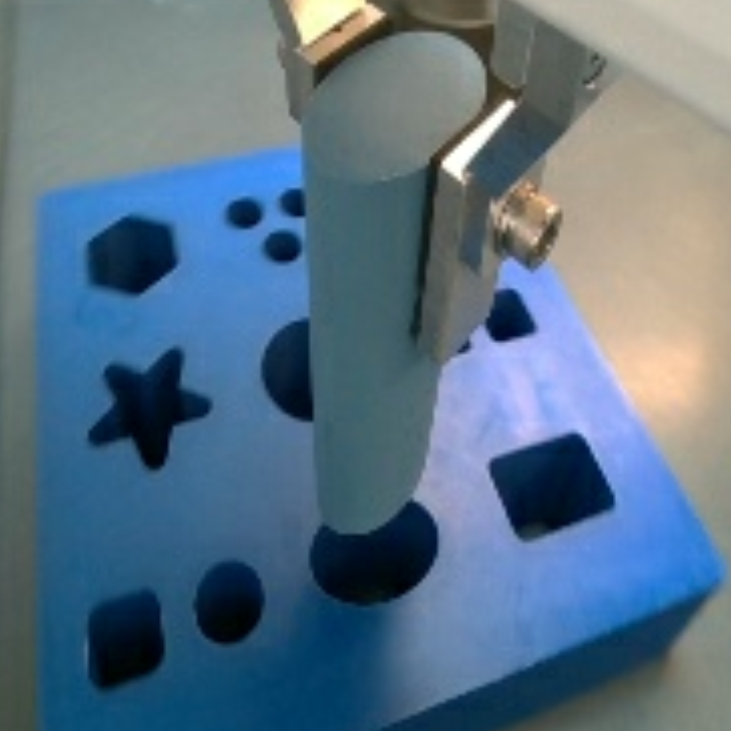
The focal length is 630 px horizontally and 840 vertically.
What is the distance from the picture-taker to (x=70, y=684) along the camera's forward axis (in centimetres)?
18.6

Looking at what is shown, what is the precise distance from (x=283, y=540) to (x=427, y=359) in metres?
0.09

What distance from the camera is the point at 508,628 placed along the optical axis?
0.21 meters

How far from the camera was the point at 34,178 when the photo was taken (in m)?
0.39

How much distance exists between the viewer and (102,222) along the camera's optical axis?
29.7cm

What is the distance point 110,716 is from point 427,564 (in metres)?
0.12

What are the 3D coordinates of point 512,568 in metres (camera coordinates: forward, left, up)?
(0.219, -0.051, -0.053)

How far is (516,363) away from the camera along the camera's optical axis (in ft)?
0.89

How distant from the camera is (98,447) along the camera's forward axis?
23.1 cm

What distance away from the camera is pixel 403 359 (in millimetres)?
144

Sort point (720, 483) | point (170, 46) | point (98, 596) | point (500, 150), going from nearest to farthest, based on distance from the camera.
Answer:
point (500, 150) → point (98, 596) → point (720, 483) → point (170, 46)

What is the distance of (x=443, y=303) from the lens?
0.13 meters

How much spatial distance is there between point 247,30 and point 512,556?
402mm

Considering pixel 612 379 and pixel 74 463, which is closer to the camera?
pixel 74 463

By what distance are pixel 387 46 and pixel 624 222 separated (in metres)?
0.32

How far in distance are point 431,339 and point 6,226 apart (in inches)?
12.73

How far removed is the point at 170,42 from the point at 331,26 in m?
0.40

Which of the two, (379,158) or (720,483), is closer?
(379,158)

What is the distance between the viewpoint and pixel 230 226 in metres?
0.30

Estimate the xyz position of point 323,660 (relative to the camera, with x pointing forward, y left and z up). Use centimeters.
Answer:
(19.7, 1.3, -7.0)

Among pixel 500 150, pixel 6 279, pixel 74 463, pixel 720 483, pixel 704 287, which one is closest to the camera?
pixel 500 150

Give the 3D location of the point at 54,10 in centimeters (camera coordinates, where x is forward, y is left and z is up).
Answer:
(49.5, 24.6, 21.1)

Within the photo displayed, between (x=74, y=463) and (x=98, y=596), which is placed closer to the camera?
(x=98, y=596)
